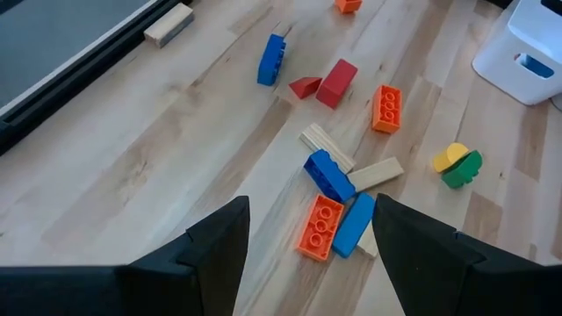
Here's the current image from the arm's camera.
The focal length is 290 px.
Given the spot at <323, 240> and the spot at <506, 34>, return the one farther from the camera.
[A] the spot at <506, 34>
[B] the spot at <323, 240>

[A]

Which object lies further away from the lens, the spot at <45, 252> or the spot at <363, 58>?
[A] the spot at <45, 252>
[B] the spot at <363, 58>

[B]

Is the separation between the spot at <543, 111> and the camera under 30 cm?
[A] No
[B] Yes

[A]

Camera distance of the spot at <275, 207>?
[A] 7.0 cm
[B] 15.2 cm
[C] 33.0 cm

[C]

